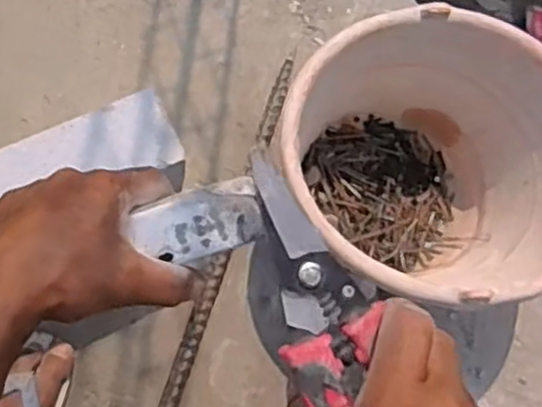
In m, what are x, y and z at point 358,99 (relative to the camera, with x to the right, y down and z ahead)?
(0.095, -0.117, 0.798)

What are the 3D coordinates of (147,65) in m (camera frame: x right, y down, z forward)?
(-0.148, -0.165, 0.823)

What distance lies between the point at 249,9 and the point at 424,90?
235 millimetres

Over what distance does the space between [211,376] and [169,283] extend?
16.04 inches

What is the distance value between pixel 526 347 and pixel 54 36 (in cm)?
63.5

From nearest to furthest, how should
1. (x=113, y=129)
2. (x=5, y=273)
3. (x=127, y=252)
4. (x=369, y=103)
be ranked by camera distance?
(x=5, y=273)
(x=127, y=252)
(x=113, y=129)
(x=369, y=103)

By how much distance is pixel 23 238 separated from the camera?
336 millimetres

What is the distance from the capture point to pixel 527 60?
0.684 meters

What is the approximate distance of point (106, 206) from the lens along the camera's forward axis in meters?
0.364

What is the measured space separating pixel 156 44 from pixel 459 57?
344 millimetres

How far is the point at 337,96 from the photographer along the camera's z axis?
2.495 feet

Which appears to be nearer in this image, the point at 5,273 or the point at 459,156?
the point at 5,273

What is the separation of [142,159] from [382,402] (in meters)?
0.333

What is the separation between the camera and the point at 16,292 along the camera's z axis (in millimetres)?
320

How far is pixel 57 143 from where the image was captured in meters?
0.586

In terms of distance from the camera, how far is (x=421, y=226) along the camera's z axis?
32.10 inches

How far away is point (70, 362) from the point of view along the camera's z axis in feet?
2.359

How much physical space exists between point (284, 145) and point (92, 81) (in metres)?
0.302

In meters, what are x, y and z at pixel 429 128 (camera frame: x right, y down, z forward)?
(0.179, -0.088, 0.843)

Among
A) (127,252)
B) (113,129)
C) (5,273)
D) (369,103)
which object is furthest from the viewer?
(369,103)

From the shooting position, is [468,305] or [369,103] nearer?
[468,305]

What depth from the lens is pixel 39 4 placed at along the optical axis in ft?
2.669
